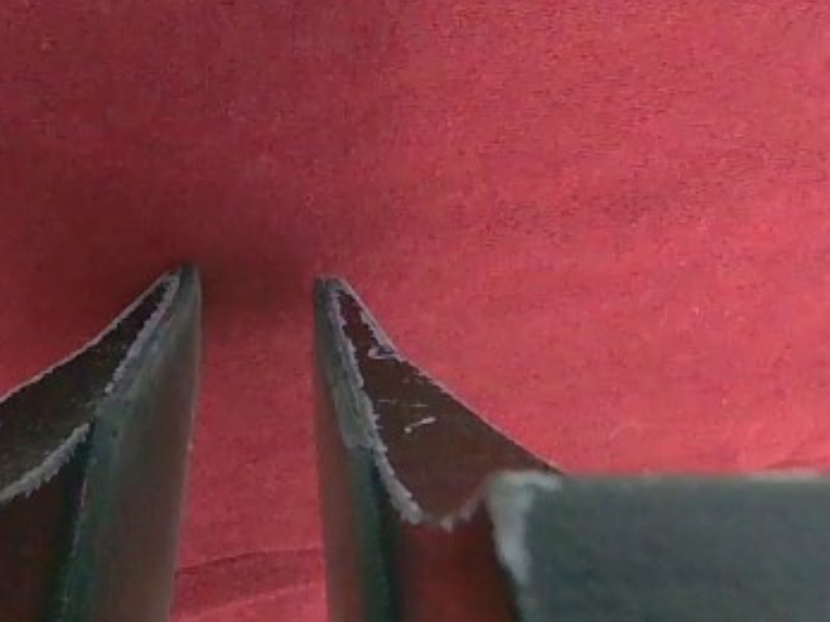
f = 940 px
The arm's lateral step to align the jaws with the maroon cloth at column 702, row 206 is 78 mm right.
Counting only the direction the gripper points, the maroon cloth is ahead of the jaw tips by 21 mm.
